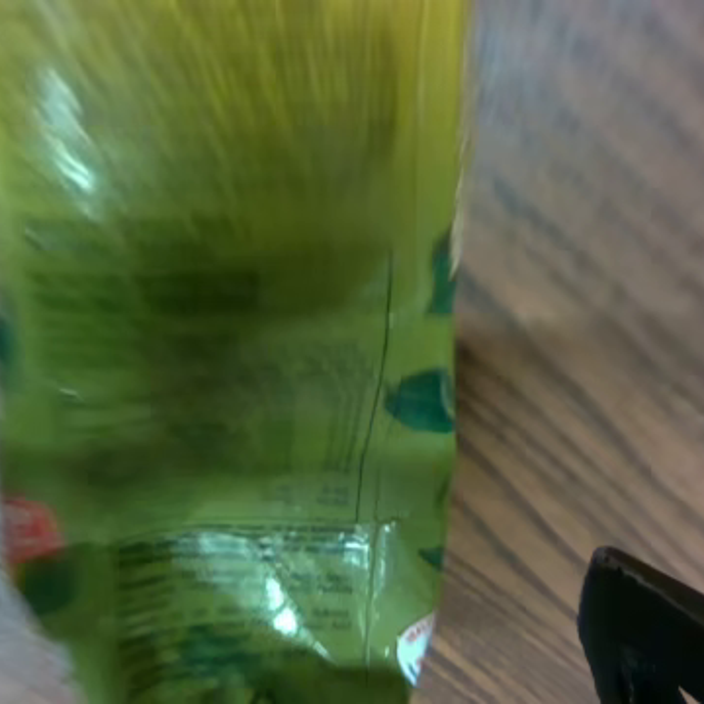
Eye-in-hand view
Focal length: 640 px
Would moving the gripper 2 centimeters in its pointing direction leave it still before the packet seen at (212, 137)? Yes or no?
Yes.

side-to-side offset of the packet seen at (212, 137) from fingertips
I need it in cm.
0.9 left

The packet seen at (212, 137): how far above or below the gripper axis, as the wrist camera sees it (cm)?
6.0 up

